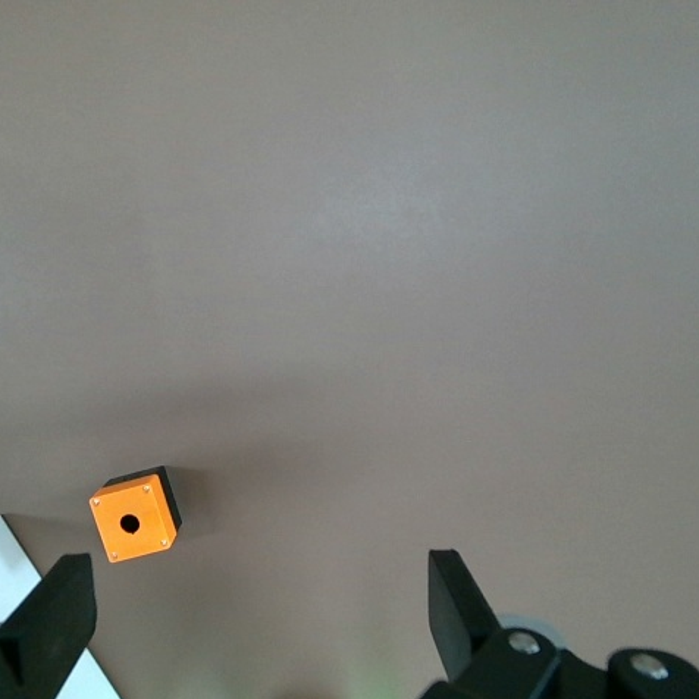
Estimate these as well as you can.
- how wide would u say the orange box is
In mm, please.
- roughly 87 mm
